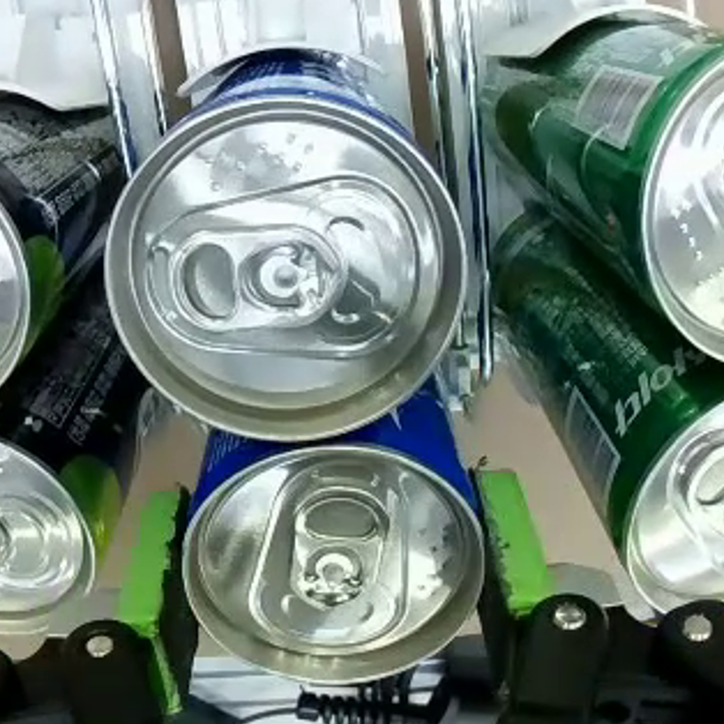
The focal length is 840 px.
> I'm wondering whether the blue can at pixel <333, 554> is less wide than 0.06 m. Return JSON.
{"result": true}
> At what distance from the camera does the blue can at pixel <333, 554> appear? In m, please. Return JSON.
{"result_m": 0.128}
